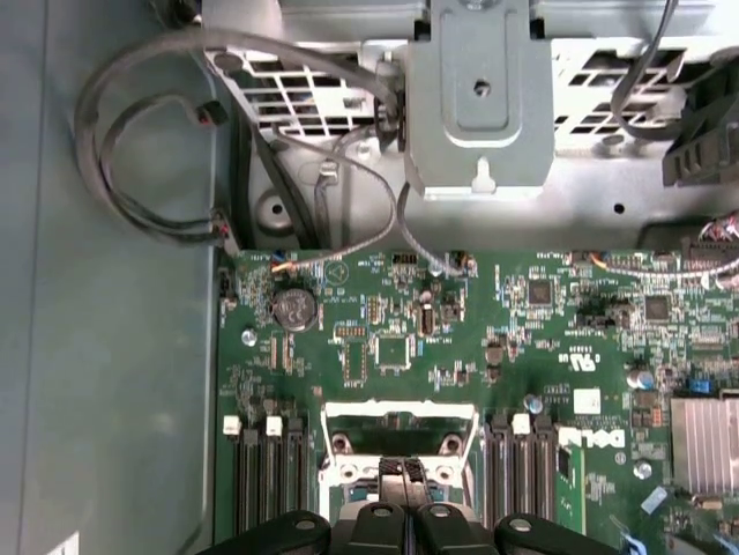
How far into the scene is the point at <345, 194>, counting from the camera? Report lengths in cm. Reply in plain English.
The point at <345, 194> lies at roughly 25.2 centimetres from the camera.
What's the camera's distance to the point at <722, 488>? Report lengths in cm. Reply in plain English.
The camera is separated from the point at <722, 488> by 21.3 centimetres.
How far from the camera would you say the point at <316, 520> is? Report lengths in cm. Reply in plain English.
The camera sees the point at <316, 520> at a depth of 9.9 centimetres.
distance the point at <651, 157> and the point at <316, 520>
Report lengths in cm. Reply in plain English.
The point at <316, 520> lies at a distance from the point at <651, 157> of about 25.1 centimetres.
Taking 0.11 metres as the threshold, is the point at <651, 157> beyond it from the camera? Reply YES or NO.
YES
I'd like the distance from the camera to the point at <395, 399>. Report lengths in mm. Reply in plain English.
Measured from the camera, the point at <395, 399> is 228 millimetres away.
